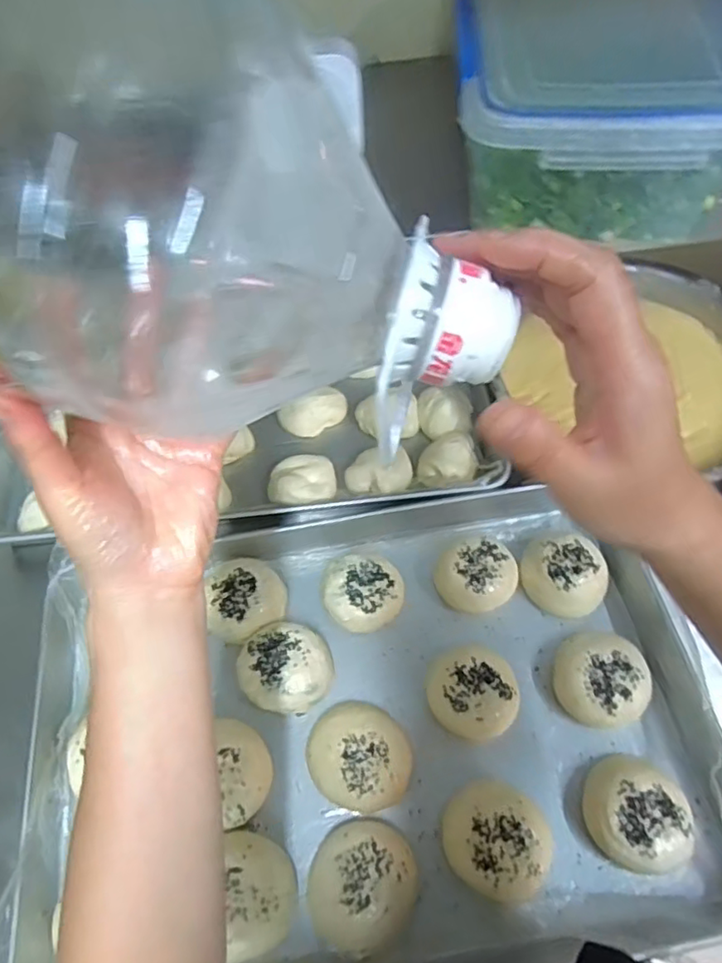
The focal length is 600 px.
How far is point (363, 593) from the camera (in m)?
0.591
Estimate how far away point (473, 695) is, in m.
0.541
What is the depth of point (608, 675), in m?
0.538
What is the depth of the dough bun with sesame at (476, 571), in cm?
61.7
